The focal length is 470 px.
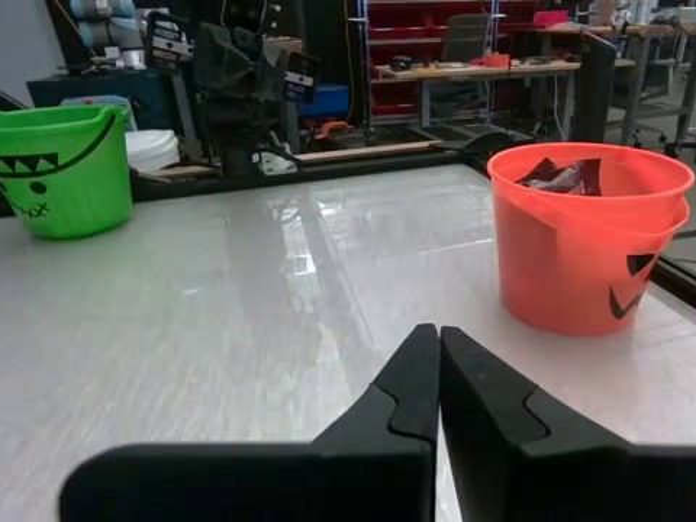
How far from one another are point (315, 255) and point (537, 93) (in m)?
3.400

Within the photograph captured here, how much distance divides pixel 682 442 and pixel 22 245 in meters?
0.656

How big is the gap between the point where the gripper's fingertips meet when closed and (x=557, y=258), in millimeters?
250

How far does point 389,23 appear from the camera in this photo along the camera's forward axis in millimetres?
3552

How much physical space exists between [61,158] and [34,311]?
0.575 ft

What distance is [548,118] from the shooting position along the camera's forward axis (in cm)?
337.6

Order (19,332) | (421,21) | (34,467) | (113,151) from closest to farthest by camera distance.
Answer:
1. (34,467)
2. (19,332)
3. (113,151)
4. (421,21)

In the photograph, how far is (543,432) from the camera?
0.193ft

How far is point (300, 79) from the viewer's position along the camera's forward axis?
1.916ft

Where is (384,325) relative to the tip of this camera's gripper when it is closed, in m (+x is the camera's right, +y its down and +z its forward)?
(0.009, 0.032, 0.266)

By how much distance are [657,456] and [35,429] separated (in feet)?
1.177

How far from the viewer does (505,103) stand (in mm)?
3485

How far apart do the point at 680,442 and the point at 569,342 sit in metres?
0.099

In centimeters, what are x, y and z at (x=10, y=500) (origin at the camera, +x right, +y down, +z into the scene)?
(-17.4, 12.5, 26.2)

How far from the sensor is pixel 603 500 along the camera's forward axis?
0.125 feet

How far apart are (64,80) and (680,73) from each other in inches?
148.06

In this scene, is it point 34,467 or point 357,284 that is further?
point 357,284

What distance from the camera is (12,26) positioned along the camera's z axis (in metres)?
3.552

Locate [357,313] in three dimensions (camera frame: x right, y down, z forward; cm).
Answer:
(0.9, 4.4, 39.2)

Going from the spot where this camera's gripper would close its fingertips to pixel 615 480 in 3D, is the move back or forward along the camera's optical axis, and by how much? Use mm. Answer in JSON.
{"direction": "back", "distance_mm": 71}

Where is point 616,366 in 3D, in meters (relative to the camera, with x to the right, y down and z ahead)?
(0.184, 0.072, 0.305)

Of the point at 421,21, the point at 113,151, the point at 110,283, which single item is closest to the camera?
the point at 110,283

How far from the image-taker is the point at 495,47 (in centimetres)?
358.5

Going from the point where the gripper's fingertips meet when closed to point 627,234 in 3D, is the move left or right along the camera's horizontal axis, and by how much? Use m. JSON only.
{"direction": "right", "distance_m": 0.163}

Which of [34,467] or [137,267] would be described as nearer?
[34,467]

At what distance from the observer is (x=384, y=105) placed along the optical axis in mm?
3580

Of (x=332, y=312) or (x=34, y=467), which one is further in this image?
(x=332, y=312)
